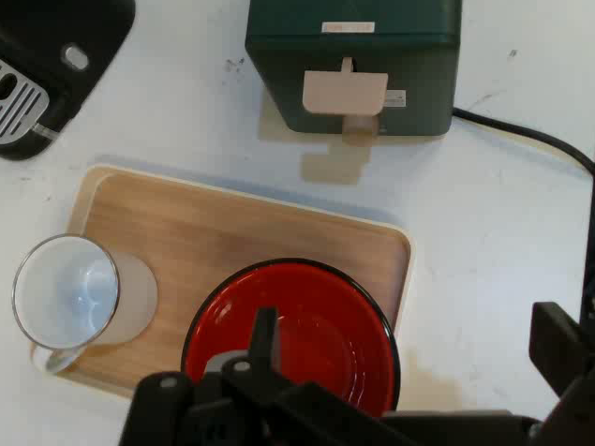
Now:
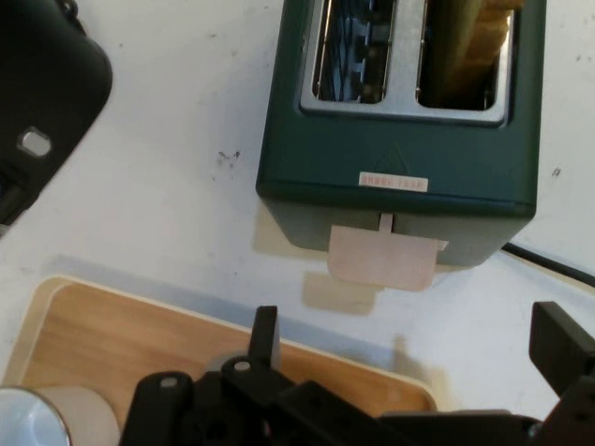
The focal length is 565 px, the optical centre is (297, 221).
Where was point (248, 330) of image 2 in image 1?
[261, 197]
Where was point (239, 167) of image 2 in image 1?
[244, 70]
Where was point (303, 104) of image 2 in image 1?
out of view
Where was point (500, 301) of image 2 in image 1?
[466, 162]
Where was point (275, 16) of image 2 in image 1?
out of view
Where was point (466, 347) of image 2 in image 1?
[437, 201]
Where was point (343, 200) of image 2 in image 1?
[311, 46]
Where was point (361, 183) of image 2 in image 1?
[323, 30]
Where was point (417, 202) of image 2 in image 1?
[368, 42]
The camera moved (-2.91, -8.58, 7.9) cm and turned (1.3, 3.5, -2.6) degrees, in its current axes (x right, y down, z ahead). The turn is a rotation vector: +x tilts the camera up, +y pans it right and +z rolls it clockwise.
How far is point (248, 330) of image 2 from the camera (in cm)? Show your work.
Match in image 1: (261, 197)
Lens distortion: small
Without the rotation = (261, 197) rotated by (-1.3, -3.5, 2.6) degrees = (227, 207)
Parallax in y = 207 − 330 = -123 px
Pixels from centre = 207 − 221 = -14 px
Depth = (focal length × move down − pixels from centre × move ahead) / parallax = (565 × (-8.58) − (-14) × 7.9) / (-123) = (-4847.7 − (-110.6)) / (-123) = -4737.1 / (-123) = 38.5 cm
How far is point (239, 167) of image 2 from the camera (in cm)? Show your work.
Match in image 1: (244, 70)
Lens distortion: small
Without the rotation = (244, 70) rotated by (-1.3, -3.5, 2.6) degrees = (216, 80)
Parallax in y = 80 − 167 = -87 px
Pixels from centre = 80 − 221 = -141 px
Depth = (focal length × move down − pixels from centre × move ahead) / parallax = (565 × (-8.58) − (-141) × 7.9) / (-87) = (-4847.7 − (-1113.9)) / (-87) = -3733.8 / (-87) = 42.9 cm
